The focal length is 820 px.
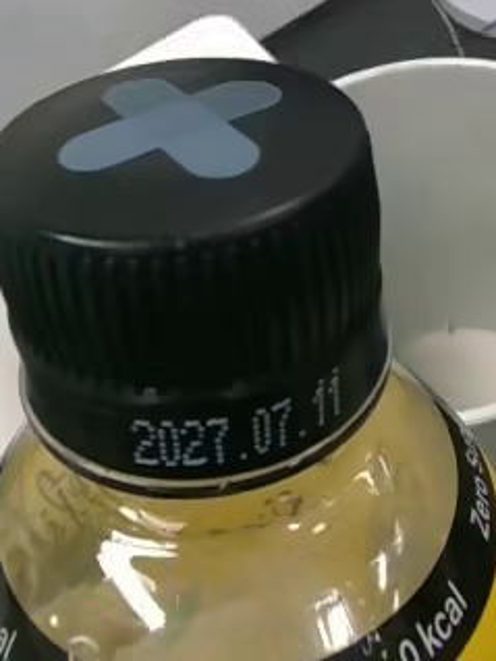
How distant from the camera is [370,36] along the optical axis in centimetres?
189.7

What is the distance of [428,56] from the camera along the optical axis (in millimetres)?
1800

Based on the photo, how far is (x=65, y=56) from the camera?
175.1cm

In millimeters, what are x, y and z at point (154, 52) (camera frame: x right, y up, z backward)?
(-102, 304, -865)

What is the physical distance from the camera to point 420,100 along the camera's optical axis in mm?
423

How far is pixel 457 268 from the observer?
1.733 ft

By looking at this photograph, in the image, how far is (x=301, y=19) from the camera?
6.561 feet

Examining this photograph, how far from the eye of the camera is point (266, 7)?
193.3 cm

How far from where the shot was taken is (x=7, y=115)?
5.867ft

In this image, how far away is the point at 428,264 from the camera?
0.53m

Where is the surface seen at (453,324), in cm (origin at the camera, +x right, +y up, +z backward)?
(14.4, 0.6, -57.6)
